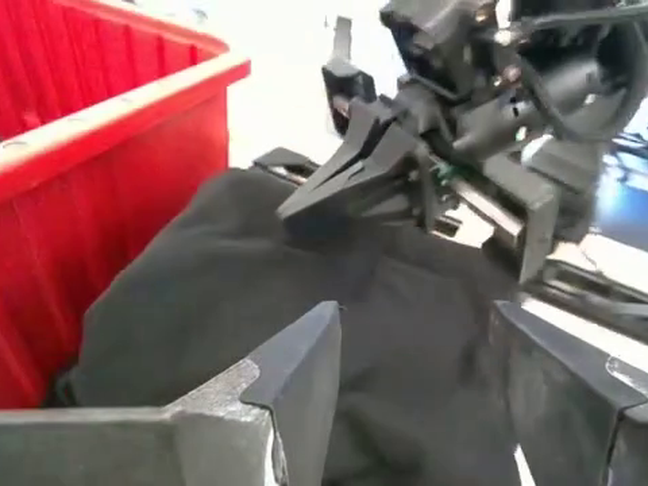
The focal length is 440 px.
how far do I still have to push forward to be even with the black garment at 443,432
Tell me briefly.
Approx. 10 cm.
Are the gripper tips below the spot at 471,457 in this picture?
No.
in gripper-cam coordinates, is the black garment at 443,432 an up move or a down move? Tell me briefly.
Should be down.
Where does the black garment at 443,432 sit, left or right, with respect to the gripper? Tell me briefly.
From what I can see, right.
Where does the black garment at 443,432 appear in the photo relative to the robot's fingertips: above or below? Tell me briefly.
The black garment at 443,432 appears below the robot's fingertips in the photo.
